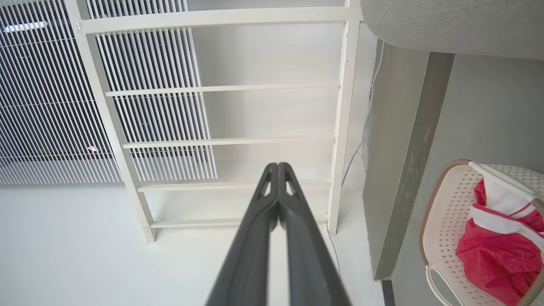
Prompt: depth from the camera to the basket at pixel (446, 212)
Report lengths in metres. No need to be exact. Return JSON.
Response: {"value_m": 0.46}

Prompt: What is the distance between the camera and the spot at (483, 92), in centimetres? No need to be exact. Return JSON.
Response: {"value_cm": 46}

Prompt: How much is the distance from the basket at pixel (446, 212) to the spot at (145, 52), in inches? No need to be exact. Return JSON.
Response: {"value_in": 39}

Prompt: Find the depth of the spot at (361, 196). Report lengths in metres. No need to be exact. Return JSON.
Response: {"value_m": 1.02}

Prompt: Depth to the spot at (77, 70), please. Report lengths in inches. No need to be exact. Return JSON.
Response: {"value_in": 32}

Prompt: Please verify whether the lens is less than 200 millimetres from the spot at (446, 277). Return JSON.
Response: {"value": false}

